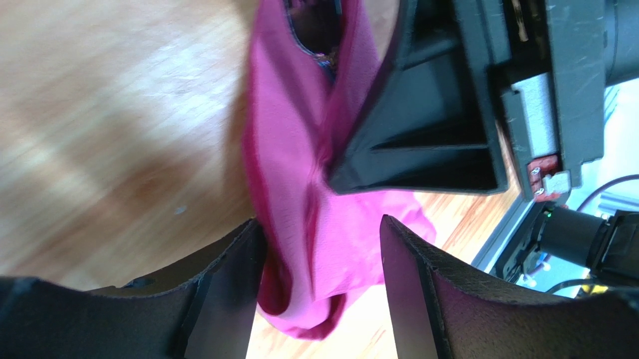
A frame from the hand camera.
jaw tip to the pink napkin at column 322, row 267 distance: 3.1 cm
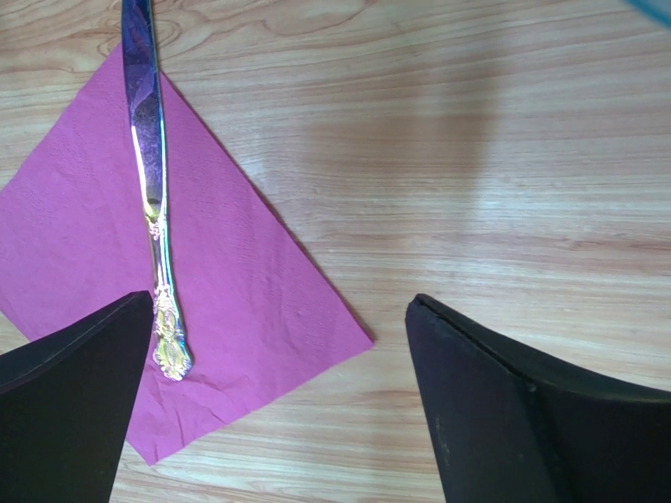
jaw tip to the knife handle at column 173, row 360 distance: 15.7 cm
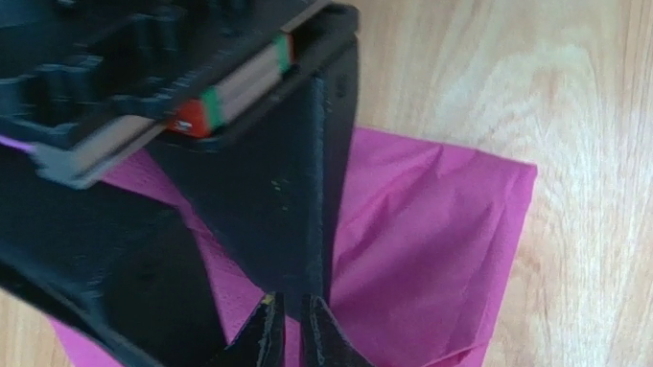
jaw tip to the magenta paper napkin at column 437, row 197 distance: 5.7 cm
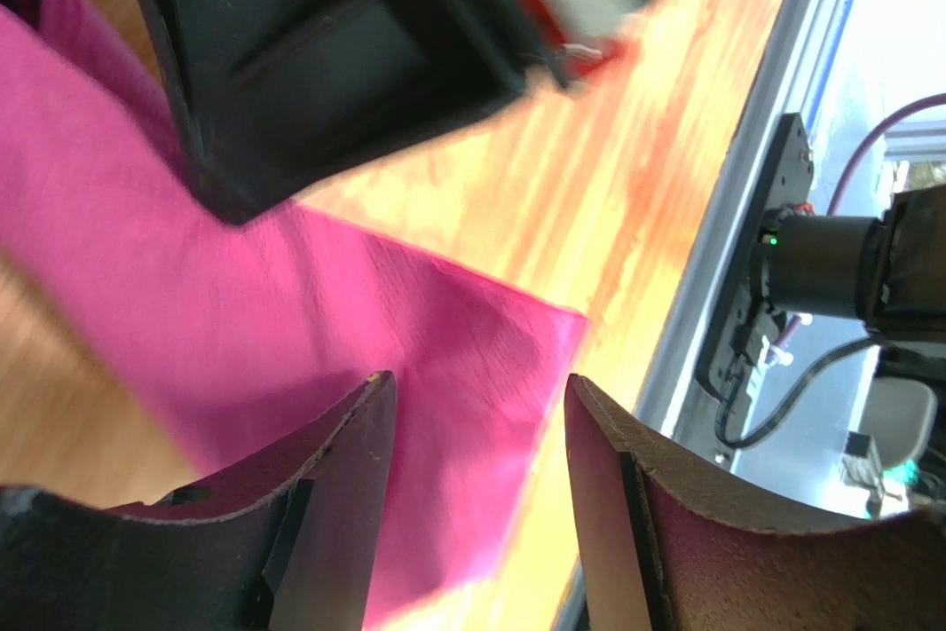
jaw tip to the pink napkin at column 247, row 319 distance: 6.1 cm
